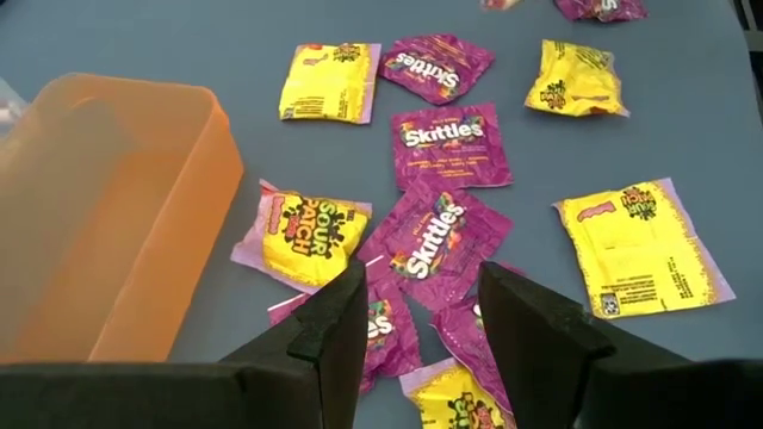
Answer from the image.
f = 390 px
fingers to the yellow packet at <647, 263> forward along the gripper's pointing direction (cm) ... 11
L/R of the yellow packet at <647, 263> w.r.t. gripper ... right
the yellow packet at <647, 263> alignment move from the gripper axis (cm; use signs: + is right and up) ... [15, -5]
